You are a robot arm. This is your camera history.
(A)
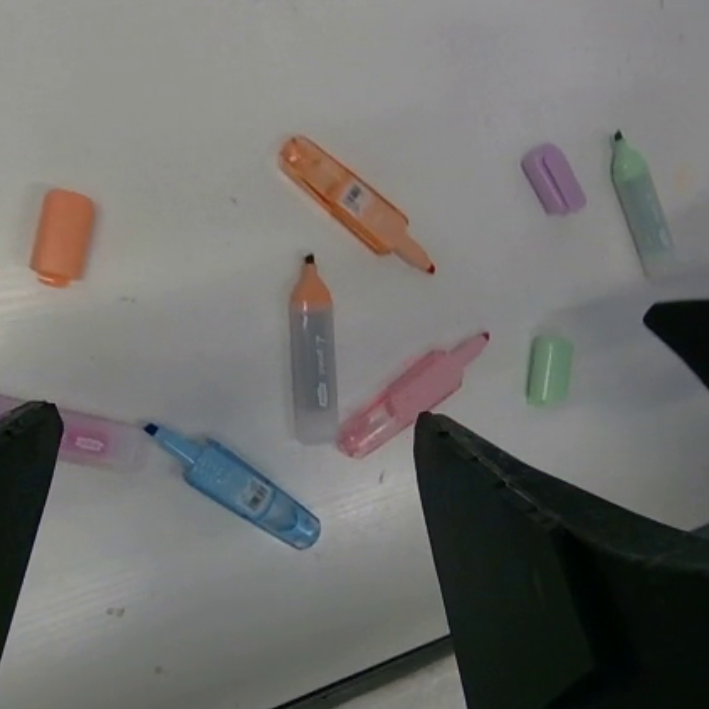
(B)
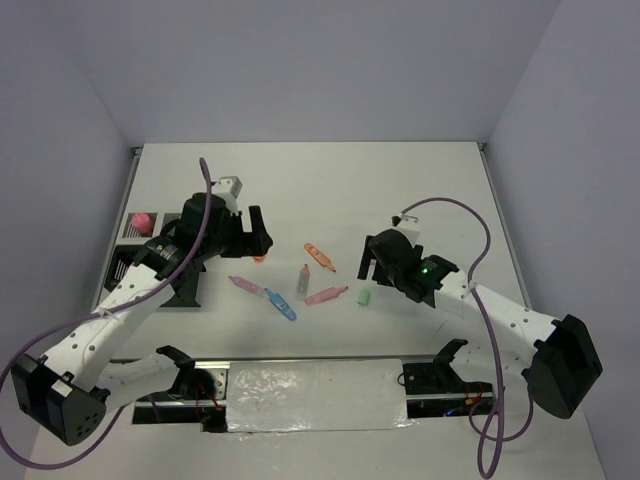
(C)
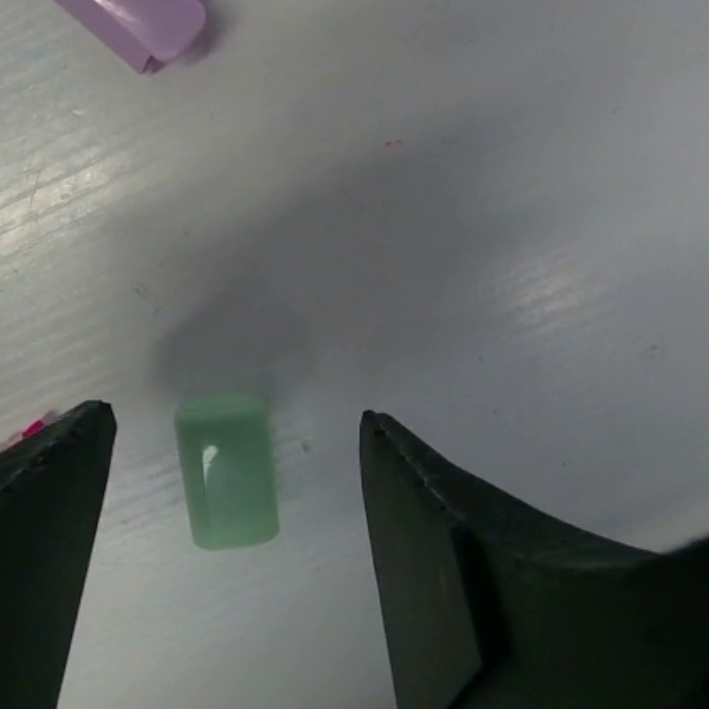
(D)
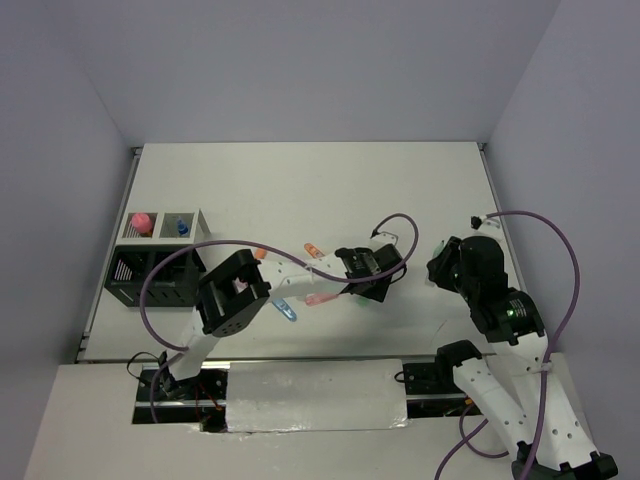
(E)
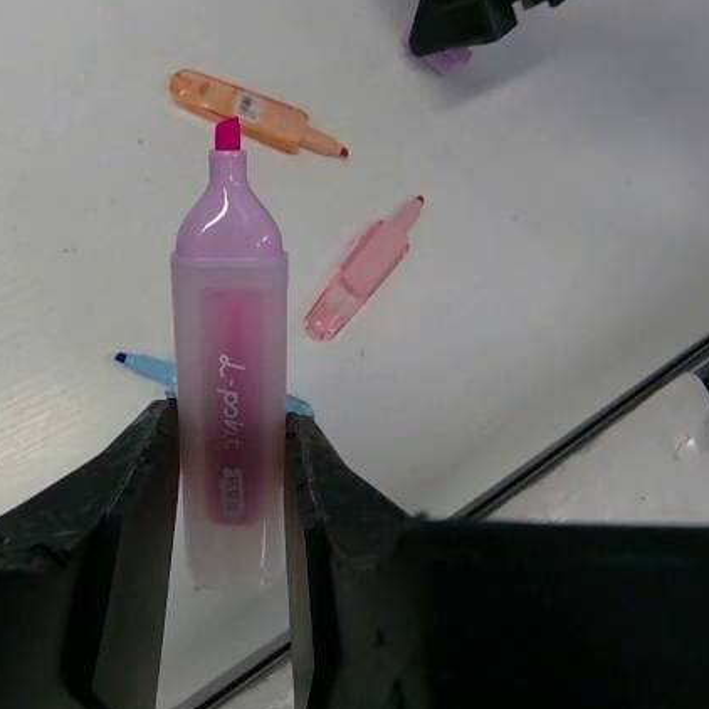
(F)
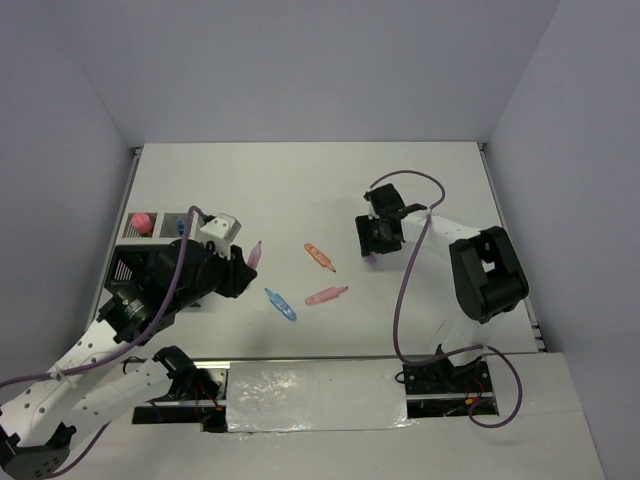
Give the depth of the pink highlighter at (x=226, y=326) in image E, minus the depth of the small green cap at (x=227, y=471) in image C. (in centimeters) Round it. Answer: -4 centimeters
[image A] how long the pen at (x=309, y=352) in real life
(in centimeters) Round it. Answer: around 11 centimeters
